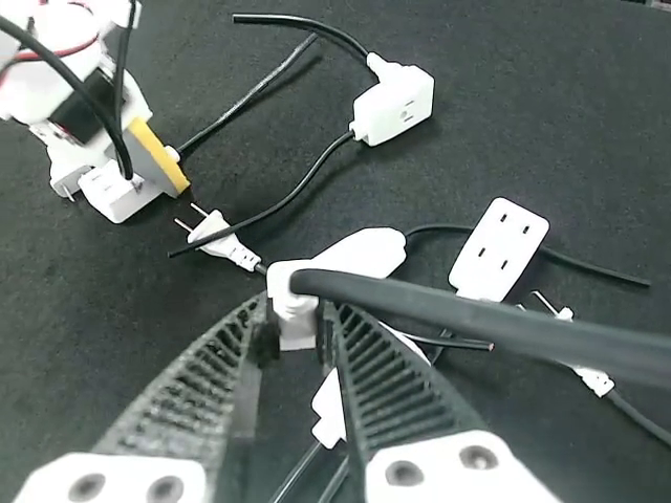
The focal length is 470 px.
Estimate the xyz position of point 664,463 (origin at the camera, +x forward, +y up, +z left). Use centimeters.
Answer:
(19.9, -9.2, -14.1)

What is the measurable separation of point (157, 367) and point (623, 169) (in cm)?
27.5

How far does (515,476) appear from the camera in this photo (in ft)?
0.243

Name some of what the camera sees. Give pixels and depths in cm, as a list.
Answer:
- loose two-prong plug [223,243]: 25.8 cm
- flat white outlet [502,244]: 23.2 cm
- white connector [297,327]: 13.1 cm
- angled white socket [397,105]: 28.2 cm

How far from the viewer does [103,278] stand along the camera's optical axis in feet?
0.864

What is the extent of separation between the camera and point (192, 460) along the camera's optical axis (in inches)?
3.08

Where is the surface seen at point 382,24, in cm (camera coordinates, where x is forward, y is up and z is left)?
(35.2, 16.2, -3.9)

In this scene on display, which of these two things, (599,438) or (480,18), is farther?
(480,18)

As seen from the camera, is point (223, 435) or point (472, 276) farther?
point (472, 276)

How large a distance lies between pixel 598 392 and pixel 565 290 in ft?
0.166

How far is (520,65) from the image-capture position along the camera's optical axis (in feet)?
1.052

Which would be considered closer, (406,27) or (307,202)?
(307,202)

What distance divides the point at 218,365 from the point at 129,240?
0.647ft

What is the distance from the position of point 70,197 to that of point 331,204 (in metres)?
0.158

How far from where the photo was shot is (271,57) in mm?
343

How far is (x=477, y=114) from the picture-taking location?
30.2 centimetres

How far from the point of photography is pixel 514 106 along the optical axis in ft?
0.995

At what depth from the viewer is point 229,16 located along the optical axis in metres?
0.370
